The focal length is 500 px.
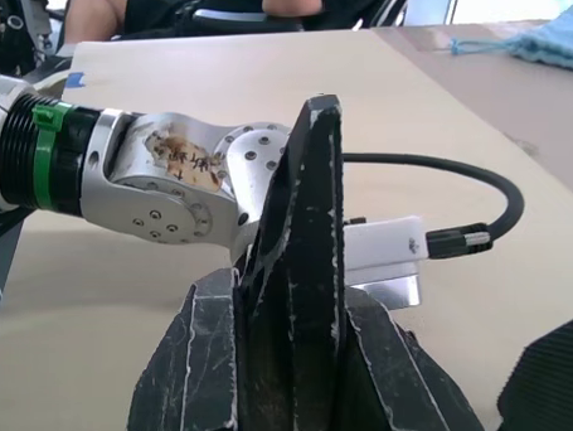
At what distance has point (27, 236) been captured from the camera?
310mm

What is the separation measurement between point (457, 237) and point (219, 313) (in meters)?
0.115

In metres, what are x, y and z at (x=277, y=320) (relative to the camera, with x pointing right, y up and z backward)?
(-0.001, -0.015, -0.071)

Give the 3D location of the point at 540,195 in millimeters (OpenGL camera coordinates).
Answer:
(184, 14, -374)

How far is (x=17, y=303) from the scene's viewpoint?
0.265 metres

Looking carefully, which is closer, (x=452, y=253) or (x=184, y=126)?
(x=452, y=253)

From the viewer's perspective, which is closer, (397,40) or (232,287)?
(232,287)

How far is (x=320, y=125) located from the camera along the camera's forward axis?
0.228 ft

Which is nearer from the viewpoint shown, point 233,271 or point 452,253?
point 233,271

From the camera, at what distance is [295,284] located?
68 millimetres

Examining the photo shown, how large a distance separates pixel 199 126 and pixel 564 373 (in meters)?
0.185

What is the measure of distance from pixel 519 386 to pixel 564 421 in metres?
0.014

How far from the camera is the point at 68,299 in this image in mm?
270

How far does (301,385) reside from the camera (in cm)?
7.1

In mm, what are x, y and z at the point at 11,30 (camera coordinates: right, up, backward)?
(-702, 474, -1218)

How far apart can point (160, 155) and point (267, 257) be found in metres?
0.166

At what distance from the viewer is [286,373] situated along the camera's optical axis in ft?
0.234

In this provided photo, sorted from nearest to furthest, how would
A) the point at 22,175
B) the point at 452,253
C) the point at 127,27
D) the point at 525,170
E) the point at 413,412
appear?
the point at 413,412, the point at 452,253, the point at 22,175, the point at 525,170, the point at 127,27

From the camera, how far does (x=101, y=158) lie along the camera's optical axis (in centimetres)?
22.2

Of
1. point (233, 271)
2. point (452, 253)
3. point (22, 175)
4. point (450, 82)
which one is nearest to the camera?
point (233, 271)

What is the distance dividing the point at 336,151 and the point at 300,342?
2.7 cm

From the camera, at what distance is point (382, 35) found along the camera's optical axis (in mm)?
680

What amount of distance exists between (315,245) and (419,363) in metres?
0.021
